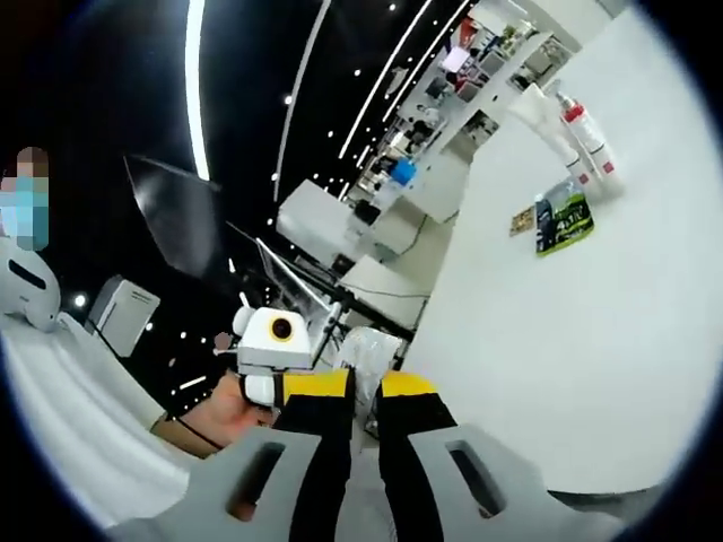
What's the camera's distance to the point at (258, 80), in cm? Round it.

184 cm.

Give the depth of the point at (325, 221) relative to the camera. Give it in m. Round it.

4.69 m.

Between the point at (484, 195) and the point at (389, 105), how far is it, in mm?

5571 mm.

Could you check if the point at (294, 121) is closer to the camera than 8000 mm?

Yes.

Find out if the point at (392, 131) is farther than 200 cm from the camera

Yes.

